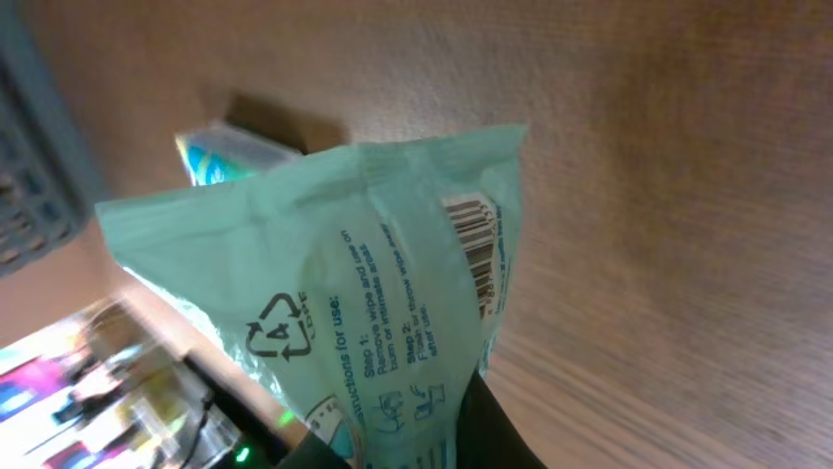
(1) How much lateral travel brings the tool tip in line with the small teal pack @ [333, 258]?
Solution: 1.2 centimeters to the left.
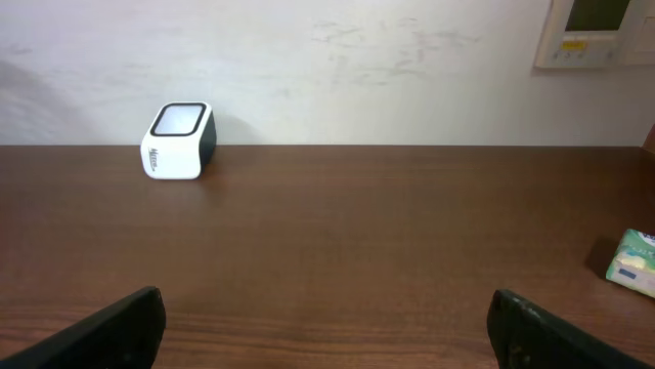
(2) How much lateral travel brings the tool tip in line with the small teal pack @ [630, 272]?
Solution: 28.8 centimeters to the right.
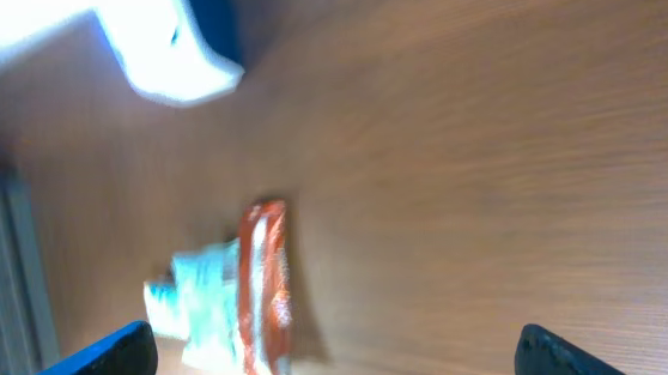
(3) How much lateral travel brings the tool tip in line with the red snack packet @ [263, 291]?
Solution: 6.8 centimeters to the left.
